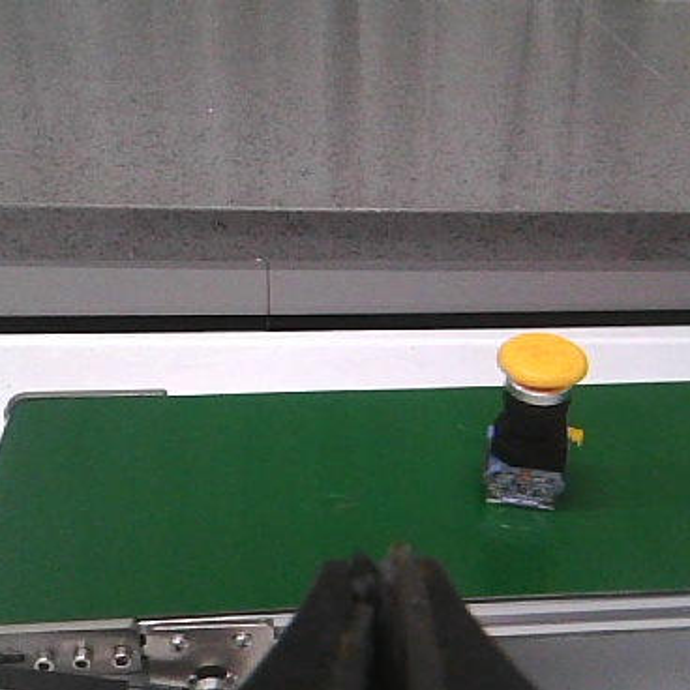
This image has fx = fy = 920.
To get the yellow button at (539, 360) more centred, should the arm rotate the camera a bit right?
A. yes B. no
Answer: A
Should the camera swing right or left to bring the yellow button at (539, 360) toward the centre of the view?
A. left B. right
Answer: B
